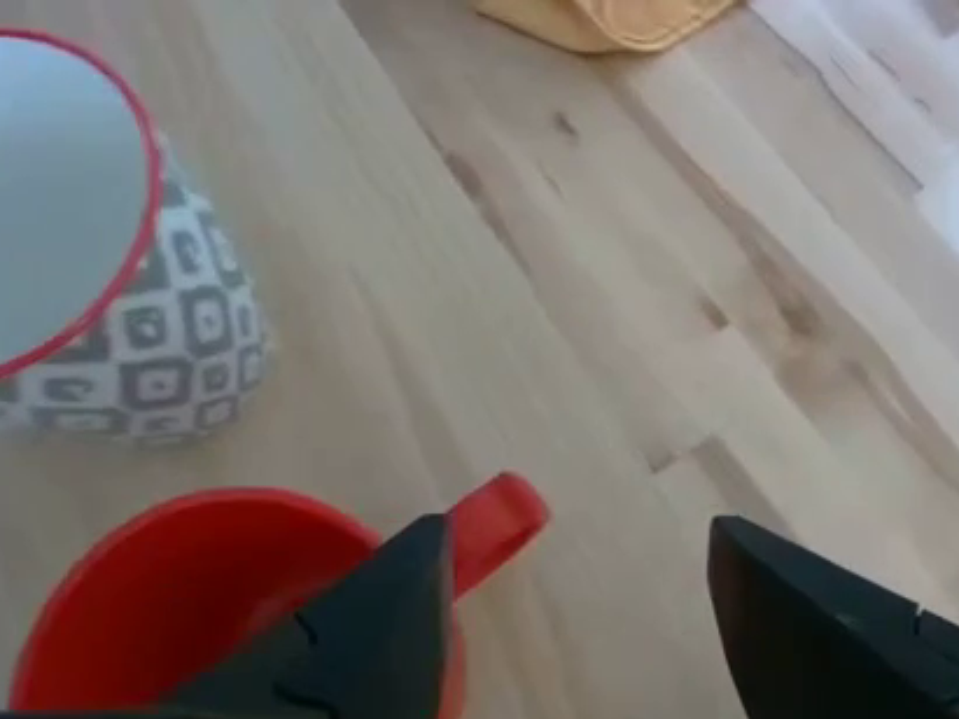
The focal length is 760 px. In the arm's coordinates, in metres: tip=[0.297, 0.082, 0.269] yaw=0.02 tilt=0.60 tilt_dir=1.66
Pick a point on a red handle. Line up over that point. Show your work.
Red handle: pixel (498, 517)
Spot straight below the gripper: (583, 579)
Error right in the image ≈ -0.021 m
Error up in the image ≈ 0.010 m
Image right, in the arm's axes = (cos(yaw), sin(yaw)) = (cos(0.02), sin(0.02)) = (1.000, 0.020)
Image up, in the arm's axes = (-sin(yaw), cos(yaw)) = (-0.020, 1.000)
Move = error right × image right + error up × image up = -0.021 × (1.000, 0.020) + 0.010 × (-0.020, 1.000) = (-0.021, 0.010) m
New position = tip + move = (0.297, 0.082) + (-0.021, 0.010) = (0.276, 0.092) m
Distance to move = √((-0.021)² + 0.010²) = 0.023 m
Lined up already (within 0.02 m)? 0.023 ≥ 0.02, so no
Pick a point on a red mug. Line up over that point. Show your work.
Red mug: pixel (222, 559)
Spot straight below the gripper: (583, 579)
Error right in the image ≈ -0.090 m
Error up in the image ≈ 0.002 m
Image right, in the arm's axes = (cos(yaw), sin(yaw)) = (cos(0.02), sin(0.02)) = (1.000, 0.020)
Image up, in the arm's axes = (-sin(yaw), cos(yaw)) = (-0.020, 1.000)
Move = error right × image right + error up × image up = -0.090 × (1.000, 0.020) + 0.002 × (-0.020, 1.000) = (-0.090, 0.000) m
New position = tip + move = (0.297, 0.082) + (-0.090, 0.000) = (0.207, 0.082) m
Distance to move = √((-0.090)² + 0.000²) = 0.090 m
Lined up already (within 0.02 m)? 0.090 ≥ 0.02, so no
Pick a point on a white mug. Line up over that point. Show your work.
White mug: pixel (22, 283)
Spot straight below the gripper: (583, 579)
Error right in the image ≈ -0.126 m
Error up in the image ≈ 0.061 m
Image right, in the arm's axes = (cos(yaw), sin(yaw)) = (cos(0.02), sin(0.02)) = (1.000, 0.020)
Image up, in the arm's axes = (-sin(yaw), cos(yaw)) = (-0.020, 1.000)
Move = error right × image right + error up × image up = -0.126 × (1.000, 0.020) + 0.061 × (-0.020, 1.000) = (-0.127, 0.058) m
New position = tip + move = (0.297, 0.082) + (-0.127, 0.058) = (0.170, 0.140) m
Distance to move = √((-0.127)² + 0.058²) = 0.140 m
Lined up already (within 0.02 m)? 0.140 ≥ 0.02, so no
